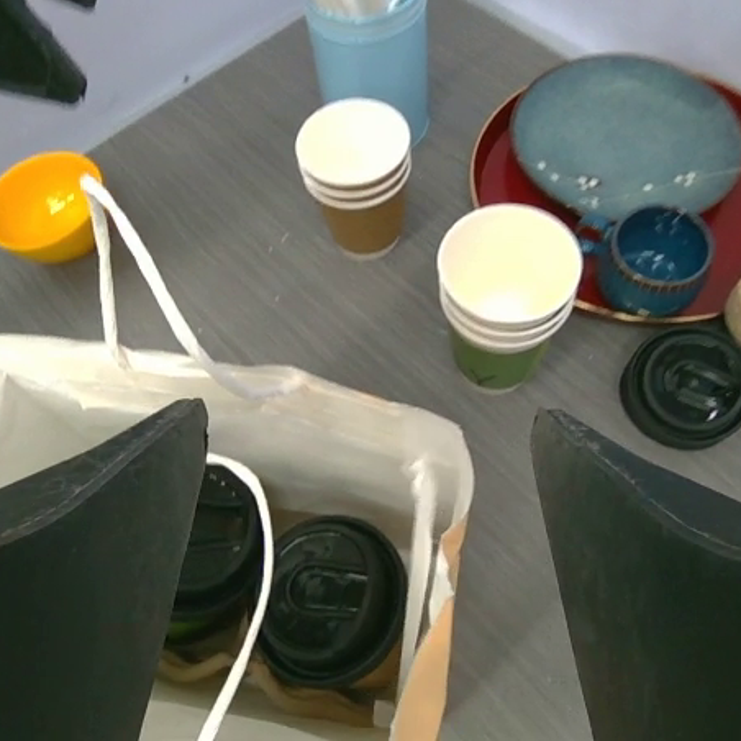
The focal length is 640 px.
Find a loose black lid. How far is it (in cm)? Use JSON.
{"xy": [687, 389], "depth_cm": 45.7}
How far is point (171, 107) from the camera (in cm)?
69.8
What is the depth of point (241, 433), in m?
0.299
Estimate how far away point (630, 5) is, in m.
0.638
